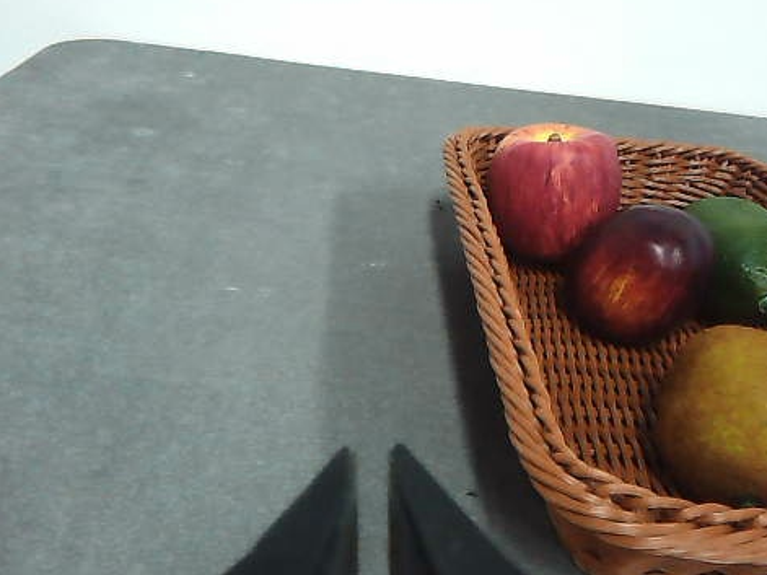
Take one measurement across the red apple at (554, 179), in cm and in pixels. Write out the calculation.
Actual size ≈ 7.3 cm
Edges: (554, 122), (554, 261)
Size in the image = 261 − 122 = 139 px
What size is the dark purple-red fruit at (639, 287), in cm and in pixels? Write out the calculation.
Actual size ≈ 6.2 cm
Edges: (639, 206), (639, 342)
Size in the image = 342 − 206 = 136 px
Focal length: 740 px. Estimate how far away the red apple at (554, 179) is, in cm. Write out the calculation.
Depth = focal length × actual size ÷ size in the image = 740 × 7.3 ÷ 139 = 38.9 cm
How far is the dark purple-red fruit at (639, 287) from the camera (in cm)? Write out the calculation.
Depth = focal length × actual size ÷ size in the image = 740 × 6.2 ÷ 136 = 33.7 cm
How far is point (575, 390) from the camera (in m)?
0.317
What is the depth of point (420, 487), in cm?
10.5
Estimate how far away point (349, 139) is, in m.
0.550
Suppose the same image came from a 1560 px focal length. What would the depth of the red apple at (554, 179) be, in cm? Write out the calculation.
Depth = focal length × actual size ÷ size in the image = 1560 × 7.3 ÷ 139 = 81.9 cm
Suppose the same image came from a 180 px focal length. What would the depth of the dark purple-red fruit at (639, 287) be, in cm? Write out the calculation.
Depth = focal length × actual size ÷ size in the image = 180 × 6.2 ÷ 136 = 8.2 cm
